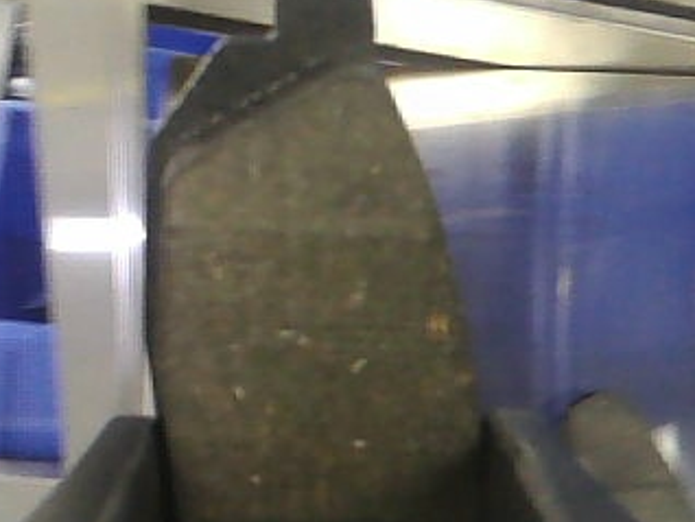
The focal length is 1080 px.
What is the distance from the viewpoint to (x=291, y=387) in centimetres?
11.0

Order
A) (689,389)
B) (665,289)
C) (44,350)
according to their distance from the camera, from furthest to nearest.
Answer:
1. (44,350)
2. (665,289)
3. (689,389)

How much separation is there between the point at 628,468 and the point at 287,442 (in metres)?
0.316

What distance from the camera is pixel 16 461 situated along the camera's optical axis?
3.255ft

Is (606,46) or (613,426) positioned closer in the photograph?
(613,426)

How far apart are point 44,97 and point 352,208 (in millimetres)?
554

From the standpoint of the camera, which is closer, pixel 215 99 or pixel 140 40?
pixel 215 99

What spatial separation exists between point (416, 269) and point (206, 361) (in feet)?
0.077

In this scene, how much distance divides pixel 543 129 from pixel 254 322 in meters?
0.526

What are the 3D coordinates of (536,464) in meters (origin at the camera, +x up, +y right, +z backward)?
(-0.019, 0.018, -0.102)

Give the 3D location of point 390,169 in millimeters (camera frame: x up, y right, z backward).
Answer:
(10, 4, -113)

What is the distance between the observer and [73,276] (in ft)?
2.359

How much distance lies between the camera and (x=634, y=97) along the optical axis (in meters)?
0.657

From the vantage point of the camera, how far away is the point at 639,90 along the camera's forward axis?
0.666 m

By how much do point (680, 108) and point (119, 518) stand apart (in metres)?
0.610

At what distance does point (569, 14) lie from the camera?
66.9cm

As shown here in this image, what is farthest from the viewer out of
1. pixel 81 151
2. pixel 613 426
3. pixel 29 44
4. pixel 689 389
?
pixel 81 151

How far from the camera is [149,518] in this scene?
10.6 cm

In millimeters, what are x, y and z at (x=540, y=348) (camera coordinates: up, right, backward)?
(-37, 82, -462)

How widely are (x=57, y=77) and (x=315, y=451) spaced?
55.4 cm

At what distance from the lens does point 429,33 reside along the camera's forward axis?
2.163 feet

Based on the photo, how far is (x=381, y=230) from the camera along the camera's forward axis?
0.111 metres

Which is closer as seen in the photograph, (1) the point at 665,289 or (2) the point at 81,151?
(1) the point at 665,289
